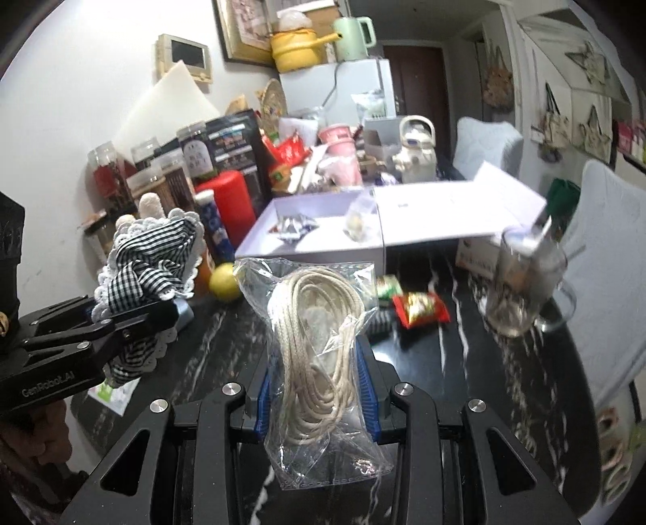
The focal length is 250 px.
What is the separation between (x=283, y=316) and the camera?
101 millimetres

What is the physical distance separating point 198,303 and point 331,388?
1.124 feet

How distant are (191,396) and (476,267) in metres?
0.426

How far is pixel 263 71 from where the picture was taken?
0.875 meters

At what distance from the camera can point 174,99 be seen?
43.4cm

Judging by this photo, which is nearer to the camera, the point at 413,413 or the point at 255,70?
the point at 413,413

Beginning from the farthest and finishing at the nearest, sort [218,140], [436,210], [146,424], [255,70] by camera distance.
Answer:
1. [255,70]
2. [218,140]
3. [436,210]
4. [146,424]

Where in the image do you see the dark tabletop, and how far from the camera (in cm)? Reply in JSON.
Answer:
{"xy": [464, 343], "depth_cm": 24.3}

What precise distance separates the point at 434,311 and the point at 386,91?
1059 mm

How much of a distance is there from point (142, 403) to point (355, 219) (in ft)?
1.455

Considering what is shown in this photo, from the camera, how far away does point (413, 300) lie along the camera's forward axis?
266 millimetres

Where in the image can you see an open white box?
(323, 246)

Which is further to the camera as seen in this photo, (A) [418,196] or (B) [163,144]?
(B) [163,144]

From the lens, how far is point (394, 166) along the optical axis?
2.121 feet

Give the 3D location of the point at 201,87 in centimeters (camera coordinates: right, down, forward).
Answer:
(-36.1, -57.9, 54.1)

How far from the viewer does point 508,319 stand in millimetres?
219

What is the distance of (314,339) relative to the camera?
3.91 inches

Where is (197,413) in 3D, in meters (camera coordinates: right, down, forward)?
(-0.040, 0.045, 0.066)

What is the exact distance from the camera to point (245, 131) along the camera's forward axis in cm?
45.6
